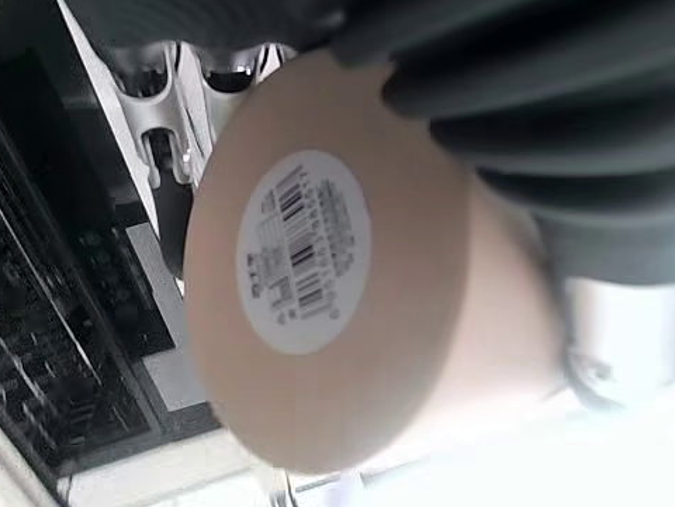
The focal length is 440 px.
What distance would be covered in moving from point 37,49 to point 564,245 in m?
0.487

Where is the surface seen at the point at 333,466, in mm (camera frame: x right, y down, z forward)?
(-1, 38, 78)

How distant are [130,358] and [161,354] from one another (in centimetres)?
4.0

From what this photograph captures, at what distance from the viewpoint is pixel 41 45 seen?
393 mm

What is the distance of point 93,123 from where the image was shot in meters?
0.428

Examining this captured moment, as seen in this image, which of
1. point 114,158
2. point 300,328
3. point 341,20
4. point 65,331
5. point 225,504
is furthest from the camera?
point 225,504

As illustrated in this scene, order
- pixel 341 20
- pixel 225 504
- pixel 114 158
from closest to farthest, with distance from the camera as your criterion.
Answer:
pixel 341 20, pixel 114 158, pixel 225 504

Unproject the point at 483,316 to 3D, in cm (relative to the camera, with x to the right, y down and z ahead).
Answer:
(2.2, 1.0, 6.8)

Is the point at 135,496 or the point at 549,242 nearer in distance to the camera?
the point at 549,242

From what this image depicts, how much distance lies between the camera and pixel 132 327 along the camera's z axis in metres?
0.534

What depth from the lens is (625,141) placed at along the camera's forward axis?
0.172 feet

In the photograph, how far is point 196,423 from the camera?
0.609 meters

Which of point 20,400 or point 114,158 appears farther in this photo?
point 20,400

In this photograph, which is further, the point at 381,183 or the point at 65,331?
the point at 65,331

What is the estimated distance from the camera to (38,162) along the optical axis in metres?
0.436

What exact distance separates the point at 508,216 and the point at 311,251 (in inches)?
1.36

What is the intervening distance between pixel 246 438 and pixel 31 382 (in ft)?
2.046

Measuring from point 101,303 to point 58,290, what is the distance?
0.191 ft

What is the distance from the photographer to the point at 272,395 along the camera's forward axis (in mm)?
89

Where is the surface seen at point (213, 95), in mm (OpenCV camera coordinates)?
(-34, -43, 118)

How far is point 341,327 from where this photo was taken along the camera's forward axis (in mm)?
78

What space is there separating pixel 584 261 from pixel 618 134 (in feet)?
0.074

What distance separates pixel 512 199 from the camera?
0.067 m
